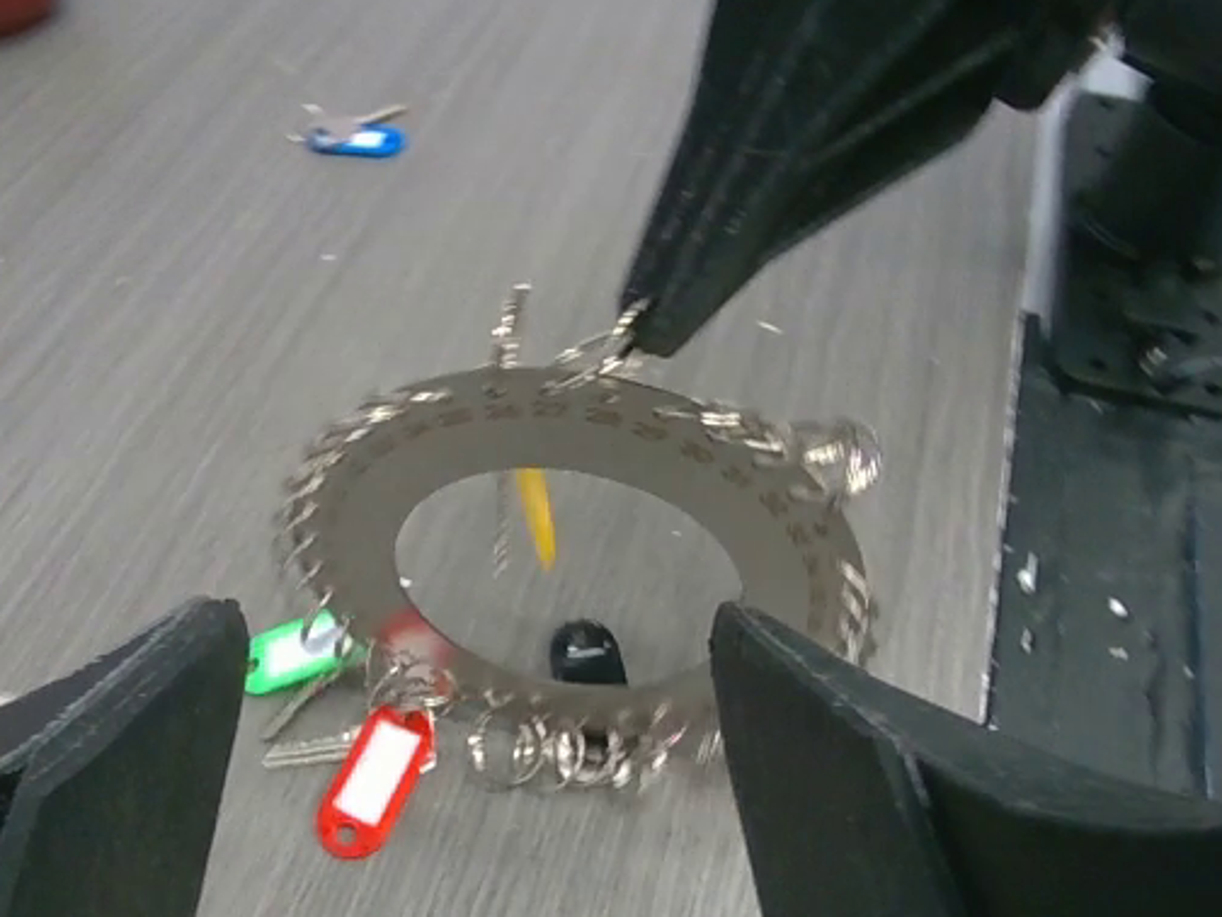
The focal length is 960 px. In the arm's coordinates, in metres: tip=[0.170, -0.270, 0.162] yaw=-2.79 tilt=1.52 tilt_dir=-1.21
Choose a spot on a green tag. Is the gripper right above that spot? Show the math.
Green tag: pixel (284, 658)
Going straight down, the gripper lands at: (517, 882)
Gap right in the image: about -0.072 m
Gap up in the image: about 0.067 m
Image right, in the arm's axes = (cos(yaw), sin(yaw)) = (cos(-2.79), sin(-2.79)) = (-0.939, -0.344)
Image up, in the arm's axes = (-sin(yaw), cos(yaw)) = (0.344, -0.939)
Move = gap right * image right + gap up * image up = -0.072 * (-0.939, -0.344) + 0.067 * (0.344, -0.939) = (0.091, -0.038) m
Target = tip + move = (0.170, -0.270) + (0.091, -0.038) = (0.261, -0.308) m
Length of the move = sqrt(0.091^2 + (-0.038)^2) = 0.099 m
Lined up (within 0.02 m)? 0.099 >= 0.02, so no
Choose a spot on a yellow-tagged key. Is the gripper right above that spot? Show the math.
Yellow-tagged key: pixel (541, 513)
Going straight down, the gripper lands at: (517, 882)
Gap right in the image: about 0.011 m
Gap up in the image: about 0.122 m
Image right, in the arm's axes = (cos(yaw), sin(yaw)) = (cos(-2.79), sin(-2.79)) = (-0.939, -0.344)
Image up, in the arm's axes = (-sin(yaw), cos(yaw)) = (0.344, -0.939)
Move = gap right * image right + gap up * image up = 0.011 * (-0.939, -0.344) + 0.122 * (0.344, -0.939) = (0.032, -0.118) m
Target = tip + move = (0.170, -0.270) + (0.032, -0.118) = (0.202, -0.388) m
Length of the move = sqrt(0.032^2 + (-0.118)^2) = 0.122 m
Lined up (within 0.02 m)? 0.122 >= 0.02, so no
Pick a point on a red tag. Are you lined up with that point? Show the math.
Red tag: pixel (386, 762)
Going straight down, the gripper lands at: (517, 882)
Gap right in the image: about -0.038 m
Gap up in the image: about 0.032 m
Image right, in the arm's axes = (cos(yaw), sin(yaw)) = (cos(-2.79), sin(-2.79)) = (-0.939, -0.344)
Image up, in the arm's axes = (-sin(yaw), cos(yaw)) = (0.344, -0.939)
Move = gap right * image right + gap up * image up = -0.038 * (-0.939, -0.344) + 0.032 * (0.344, -0.939) = (0.047, -0.017) m
Target = tip + move = (0.170, -0.270) + (0.047, -0.017) = (0.217, -0.287) m
Length of the move = sqrt(0.047^2 + (-0.017)^2) = 0.050 m
Lined up (within 0.02 m)? 0.050 >= 0.02, so no
